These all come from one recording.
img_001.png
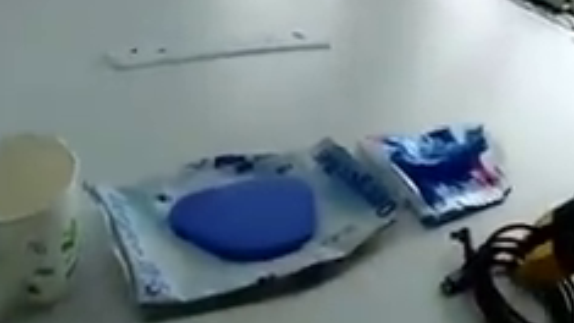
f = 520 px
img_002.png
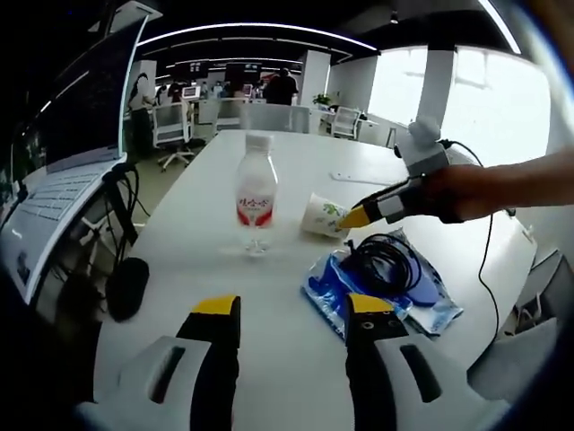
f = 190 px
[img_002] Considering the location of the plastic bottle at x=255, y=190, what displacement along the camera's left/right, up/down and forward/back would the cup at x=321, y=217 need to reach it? Left by 8.7 centimeters; up by 3.2 centimeters; back by 9.1 centimeters.
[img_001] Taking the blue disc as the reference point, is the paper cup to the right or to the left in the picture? Left.
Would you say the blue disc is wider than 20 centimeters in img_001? No.
